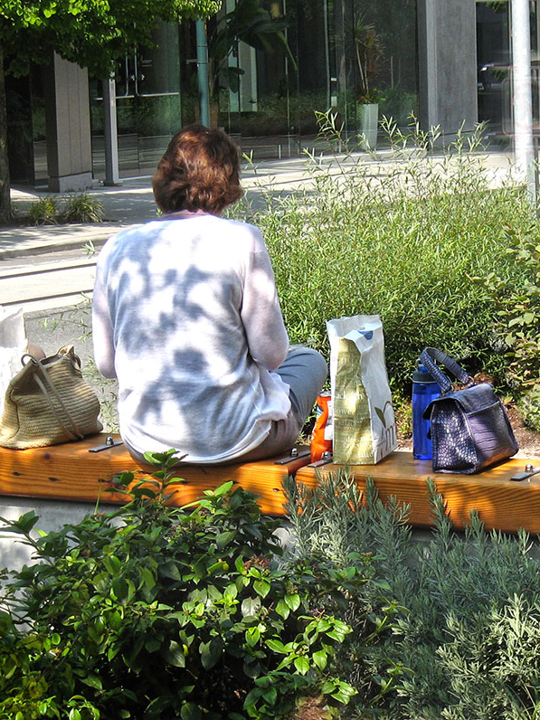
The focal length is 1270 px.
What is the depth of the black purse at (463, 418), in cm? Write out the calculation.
Edge pixels: (440, 350), (462, 474)
Actual span ~ 35.5 cm
Span in pixels = sqrt((462 - 440)**2 + (474 - 350)**2) = 126 px
Depth = focal length * actual span / span in pixels = 1270 * 35.5 / 126 = 357.8 cm
